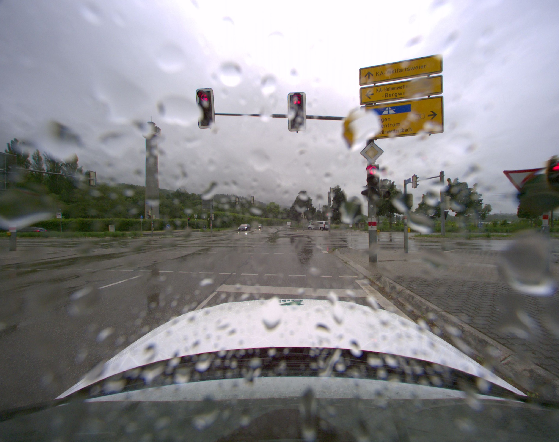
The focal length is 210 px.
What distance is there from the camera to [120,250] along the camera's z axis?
493 inches

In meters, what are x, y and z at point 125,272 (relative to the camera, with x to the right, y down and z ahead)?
(-4.94, 1.63, 6.55)

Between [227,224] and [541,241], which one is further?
[227,224]

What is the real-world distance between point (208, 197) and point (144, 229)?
17.6 meters

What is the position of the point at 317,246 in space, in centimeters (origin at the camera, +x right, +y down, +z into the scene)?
(208, 160, 1267)

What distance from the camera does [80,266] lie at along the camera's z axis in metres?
7.92

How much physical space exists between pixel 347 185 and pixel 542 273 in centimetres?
612

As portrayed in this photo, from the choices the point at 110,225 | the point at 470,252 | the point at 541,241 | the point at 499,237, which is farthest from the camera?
the point at 110,225

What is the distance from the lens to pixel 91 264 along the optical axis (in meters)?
8.17

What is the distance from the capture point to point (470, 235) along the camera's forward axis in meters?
16.6

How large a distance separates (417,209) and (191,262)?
57.1 m

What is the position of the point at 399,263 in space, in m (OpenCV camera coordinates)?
(3.95, 1.48, 7.15)

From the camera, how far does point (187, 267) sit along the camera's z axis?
7338 mm

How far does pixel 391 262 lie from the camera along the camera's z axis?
732 cm

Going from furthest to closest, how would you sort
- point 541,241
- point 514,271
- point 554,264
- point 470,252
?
1. point 541,241
2. point 470,252
3. point 554,264
4. point 514,271

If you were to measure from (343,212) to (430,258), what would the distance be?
38073mm

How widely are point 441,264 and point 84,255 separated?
16295 millimetres

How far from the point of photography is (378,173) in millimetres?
7565

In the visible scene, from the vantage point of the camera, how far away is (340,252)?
32.1ft

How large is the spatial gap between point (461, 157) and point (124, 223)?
173ft

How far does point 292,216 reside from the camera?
64.1 metres

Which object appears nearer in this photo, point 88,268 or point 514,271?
point 514,271

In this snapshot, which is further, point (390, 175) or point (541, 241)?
point (541, 241)
